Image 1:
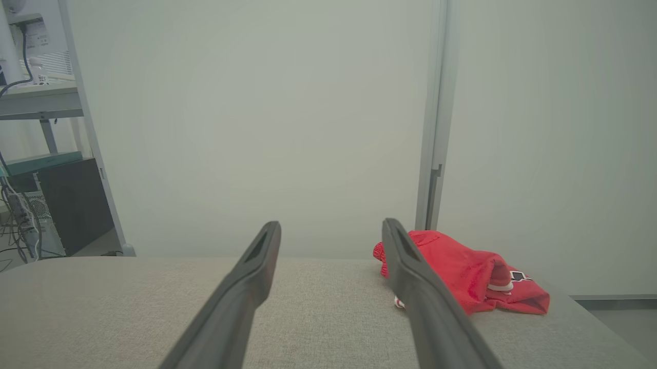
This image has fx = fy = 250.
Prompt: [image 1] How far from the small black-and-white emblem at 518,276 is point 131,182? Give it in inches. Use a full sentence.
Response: Point 131,182 and the small black-and-white emblem at 518,276 are 39.3 in apart.

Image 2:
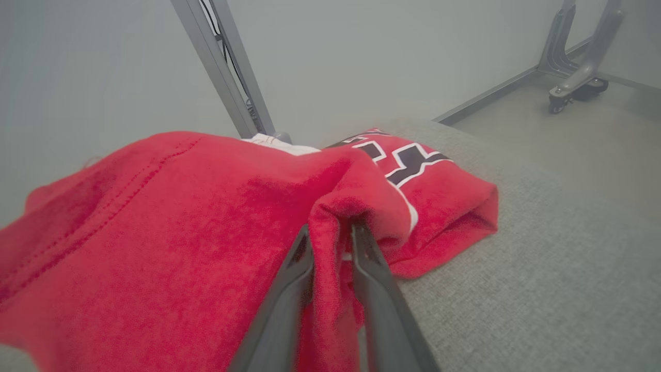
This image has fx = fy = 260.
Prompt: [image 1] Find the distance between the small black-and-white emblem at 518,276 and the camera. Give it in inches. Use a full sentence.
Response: The camera sees the small black-and-white emblem at 518,276 at a depth of 14.8 in.

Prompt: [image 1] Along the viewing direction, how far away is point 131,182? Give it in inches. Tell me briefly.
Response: The camera is separated from point 131,182 by 30.4 in.

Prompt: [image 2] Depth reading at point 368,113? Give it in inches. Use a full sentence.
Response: The estimated depth of point 368,113 from the camera is 23.7 in.

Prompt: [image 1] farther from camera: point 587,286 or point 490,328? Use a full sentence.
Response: Of point 587,286 and point 490,328, the camera is farther from point 587,286.

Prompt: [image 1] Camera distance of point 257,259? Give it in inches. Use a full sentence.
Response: The estimated depth of point 257,259 from the camera is 3.5 in.

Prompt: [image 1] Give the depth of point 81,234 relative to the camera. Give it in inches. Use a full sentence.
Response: As far as I can tell, point 81,234 is 49.3 in from the camera.

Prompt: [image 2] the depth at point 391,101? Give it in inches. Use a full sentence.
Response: The distance from the camera to point 391,101 comes out to 23.7 in.

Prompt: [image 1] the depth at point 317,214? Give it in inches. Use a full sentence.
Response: From where the picture was taken, point 317,214 is about 30.2 in away.

